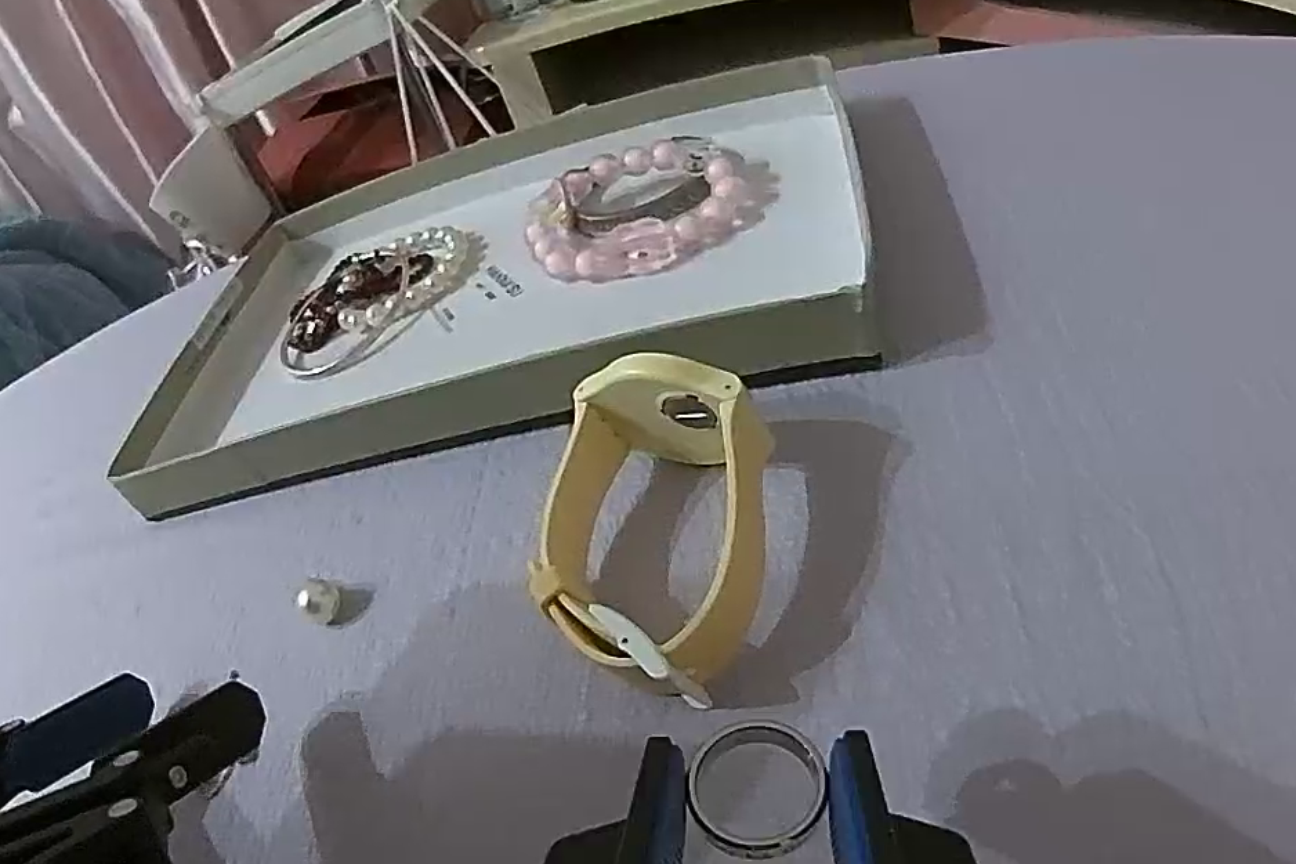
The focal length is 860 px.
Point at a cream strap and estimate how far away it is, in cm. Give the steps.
Pixel: (672, 408)
Endpoints: (622, 669), (700, 364)
Size in pixels = √((700 - 622)² + (669 - 364)²) = 315 px
Actual size ≈ 7.1 cm
Distance = focal length × actual size / size in pixels = 860 × 7.1 / 315 = 19.4 cm
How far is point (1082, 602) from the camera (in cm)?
17.6
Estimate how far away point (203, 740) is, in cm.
16.9
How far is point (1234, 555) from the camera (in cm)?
17.3
